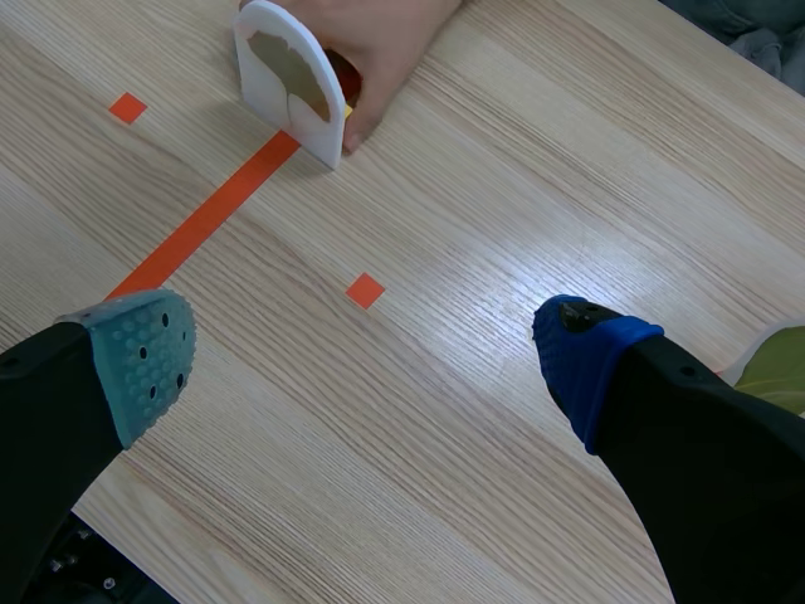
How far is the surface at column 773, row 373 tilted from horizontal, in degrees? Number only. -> 89
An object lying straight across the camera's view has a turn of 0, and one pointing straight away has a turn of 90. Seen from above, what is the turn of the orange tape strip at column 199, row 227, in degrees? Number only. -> 53
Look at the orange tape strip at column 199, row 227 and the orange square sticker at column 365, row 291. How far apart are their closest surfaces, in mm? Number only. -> 98
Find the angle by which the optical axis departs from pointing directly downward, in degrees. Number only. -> 18
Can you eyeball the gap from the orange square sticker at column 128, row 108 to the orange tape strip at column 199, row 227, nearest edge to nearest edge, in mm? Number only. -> 84
